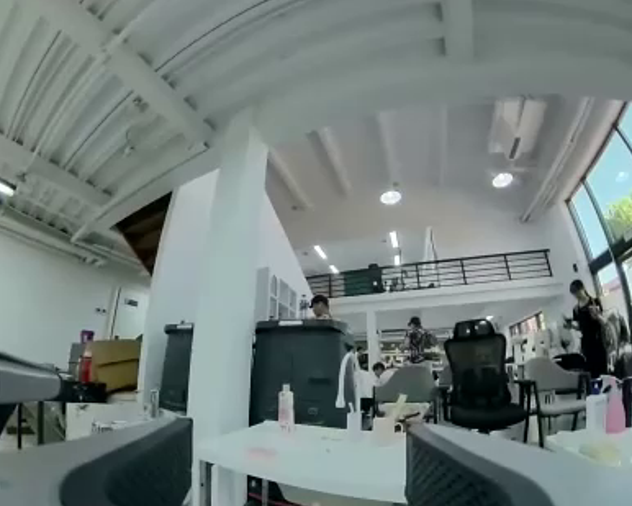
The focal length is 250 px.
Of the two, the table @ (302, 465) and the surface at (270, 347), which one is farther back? The farther one is the surface at (270, 347).
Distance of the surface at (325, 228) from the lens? About 7.35 m from the camera.
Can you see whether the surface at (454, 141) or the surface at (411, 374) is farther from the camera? The surface at (454, 141) is further.
